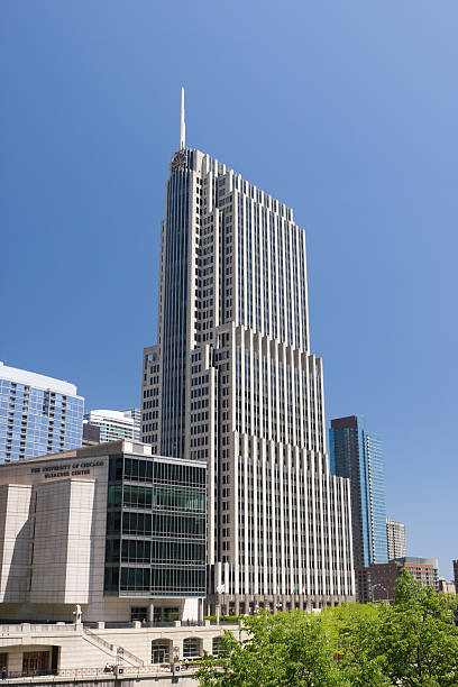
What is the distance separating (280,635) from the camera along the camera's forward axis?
75.8m

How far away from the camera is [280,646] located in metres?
66.9

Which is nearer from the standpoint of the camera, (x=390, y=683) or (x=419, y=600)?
(x=390, y=683)

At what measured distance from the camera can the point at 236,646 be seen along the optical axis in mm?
62969

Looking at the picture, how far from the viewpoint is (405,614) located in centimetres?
6881

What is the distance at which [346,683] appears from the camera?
2271 inches

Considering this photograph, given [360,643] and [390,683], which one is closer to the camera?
[390,683]

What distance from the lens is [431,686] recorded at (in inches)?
2343

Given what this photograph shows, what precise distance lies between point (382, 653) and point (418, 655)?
3.80 metres

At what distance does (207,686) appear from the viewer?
2391 inches

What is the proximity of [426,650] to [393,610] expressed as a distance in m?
9.17

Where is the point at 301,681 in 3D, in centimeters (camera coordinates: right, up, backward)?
(553, -2586, -5984)

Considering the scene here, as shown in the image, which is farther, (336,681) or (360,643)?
(360,643)

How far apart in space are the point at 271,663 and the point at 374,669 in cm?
825

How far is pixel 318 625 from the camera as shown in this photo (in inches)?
2810

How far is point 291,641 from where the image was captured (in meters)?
67.8

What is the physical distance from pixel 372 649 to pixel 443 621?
6897 millimetres

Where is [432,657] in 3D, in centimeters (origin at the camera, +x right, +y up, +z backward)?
(1704, -2623, -6550)

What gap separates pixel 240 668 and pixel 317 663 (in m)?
7.31

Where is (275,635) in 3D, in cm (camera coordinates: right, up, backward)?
(460, -2888, -7738)

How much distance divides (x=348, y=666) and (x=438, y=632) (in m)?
8.59
